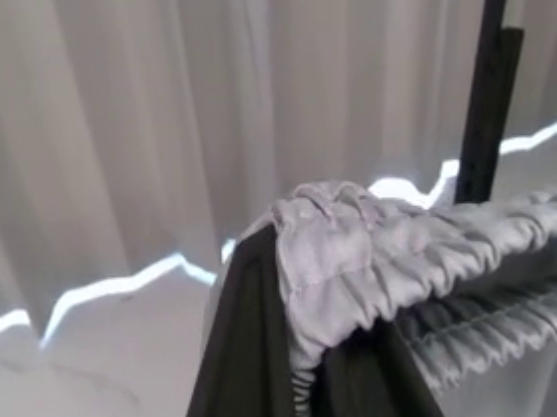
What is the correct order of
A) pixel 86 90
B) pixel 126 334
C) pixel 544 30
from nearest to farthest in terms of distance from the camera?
pixel 86 90 → pixel 126 334 → pixel 544 30

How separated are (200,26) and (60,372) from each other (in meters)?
0.724

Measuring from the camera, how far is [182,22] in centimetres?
118.3

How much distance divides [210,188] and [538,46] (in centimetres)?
89.9

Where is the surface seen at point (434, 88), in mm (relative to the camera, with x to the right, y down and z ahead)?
(357, -272, 1550)

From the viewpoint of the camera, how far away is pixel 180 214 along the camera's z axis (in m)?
1.402

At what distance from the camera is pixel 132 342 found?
1.327 meters

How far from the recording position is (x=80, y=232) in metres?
1.318

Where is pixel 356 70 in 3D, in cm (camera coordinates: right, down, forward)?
(16.7, -29.5, 145.2)

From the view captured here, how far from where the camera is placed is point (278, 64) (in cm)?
132.9

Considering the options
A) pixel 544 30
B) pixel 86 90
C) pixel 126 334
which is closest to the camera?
pixel 86 90

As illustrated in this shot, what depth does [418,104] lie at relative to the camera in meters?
1.566

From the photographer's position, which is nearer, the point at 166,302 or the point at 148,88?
the point at 148,88

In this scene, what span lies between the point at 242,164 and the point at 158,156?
0.187 m

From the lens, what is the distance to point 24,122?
3.798ft

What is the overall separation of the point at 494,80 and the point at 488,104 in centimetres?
2.9

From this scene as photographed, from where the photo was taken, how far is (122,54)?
118.2 cm

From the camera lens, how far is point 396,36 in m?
1.465

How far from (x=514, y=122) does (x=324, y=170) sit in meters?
0.576

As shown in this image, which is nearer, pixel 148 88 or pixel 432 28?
pixel 148 88

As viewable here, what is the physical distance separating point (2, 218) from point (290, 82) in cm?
63.2

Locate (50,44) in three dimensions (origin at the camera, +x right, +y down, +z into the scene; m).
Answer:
(-0.386, -0.278, 1.108)
